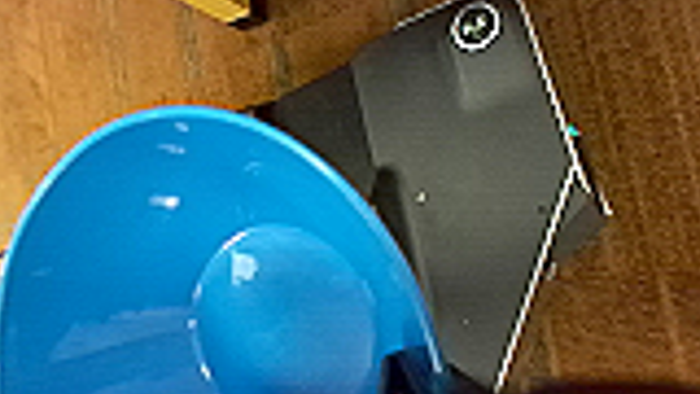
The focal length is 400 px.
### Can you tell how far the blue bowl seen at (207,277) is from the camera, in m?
0.188 metres

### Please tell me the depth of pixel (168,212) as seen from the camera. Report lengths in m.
0.169 metres

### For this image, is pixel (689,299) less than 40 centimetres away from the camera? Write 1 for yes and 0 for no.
0

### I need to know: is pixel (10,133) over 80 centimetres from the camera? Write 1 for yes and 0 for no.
1

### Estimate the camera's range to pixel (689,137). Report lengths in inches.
23.1 inches

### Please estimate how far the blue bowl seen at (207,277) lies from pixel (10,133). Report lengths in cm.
195.2 centimetres

